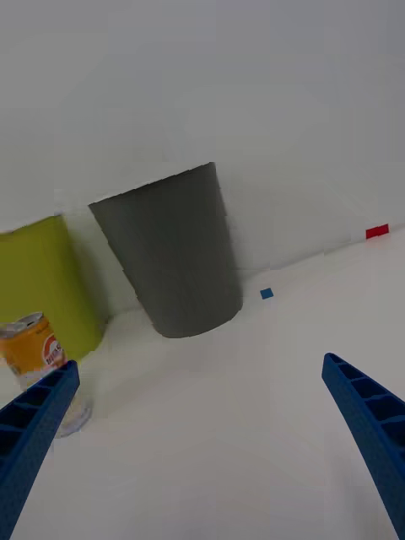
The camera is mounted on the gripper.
How far does the camera sit from the light green bin at (38, 282)? Tell me briefly. 0.48 m or so.
What's the camera's distance to the point at (21, 45)? Answer in a sentence. It's roughly 0.52 m from the lens.
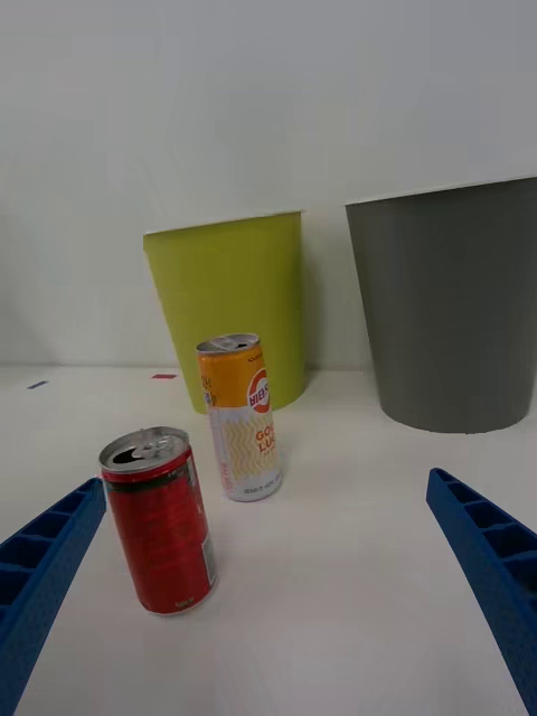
How far does the camera sit from the point at (265, 479)? Tell me briefly. 0.36 m or so.
What's the camera's distance to the gray bin at (449, 308)? Answer in a sentence. It's roughly 0.38 m from the lens.
